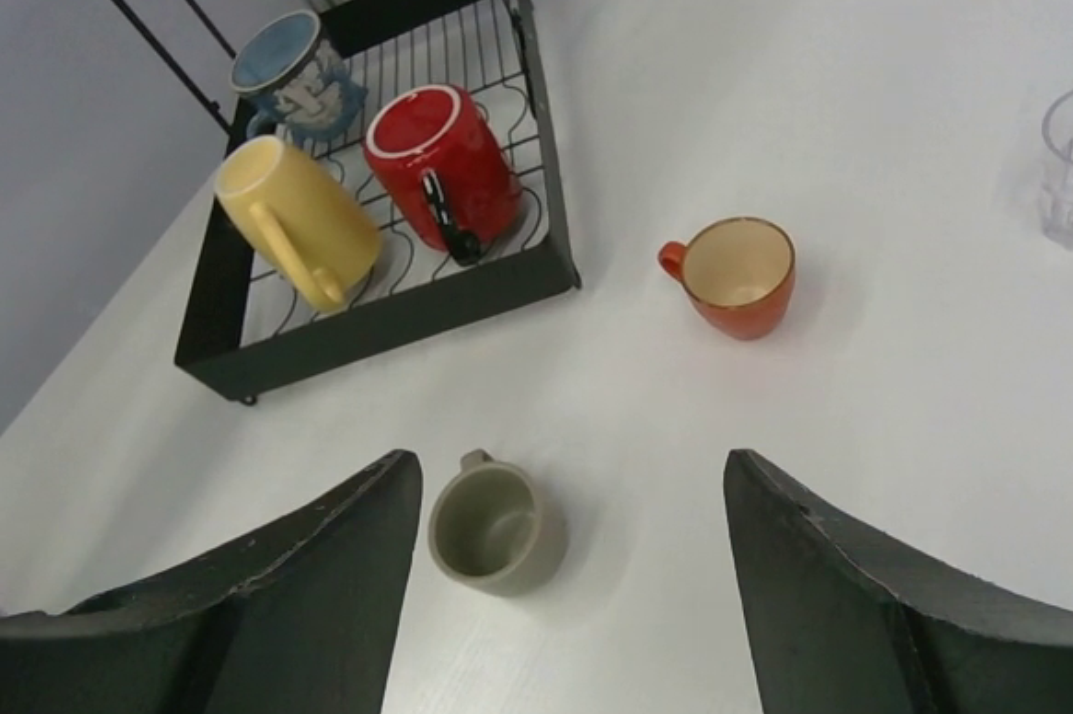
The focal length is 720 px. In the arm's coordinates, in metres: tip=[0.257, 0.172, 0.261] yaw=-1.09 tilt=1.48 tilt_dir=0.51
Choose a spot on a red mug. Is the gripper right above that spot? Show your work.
Red mug: at (431, 148)
Where the gripper would land: (747, 687)
Offset right in the picture ≈ -0.144 m
Offset up in the picture ≈ 0.308 m
Picture right, in the arm's axes = (cos(yaw), sin(yaw)) = (cos(-1.09), sin(-1.09)) = (0.462, -0.887)
Picture up, in the arm's axes = (-sin(yaw), cos(yaw)) = (0.887, 0.462)
Move = offset right · picture right + offset up · picture up = -0.144 · (0.462, -0.887) + 0.308 · (0.887, 0.462) = (0.207, 0.270) m
Target = tip + move = (0.257, 0.172) + (0.207, 0.270) = (0.464, 0.442) m
Distance to move = √(0.207² + 0.270²) = 0.340 m
Lined up (within 0.02 m)? 0.340 ≥ 0.02, so no
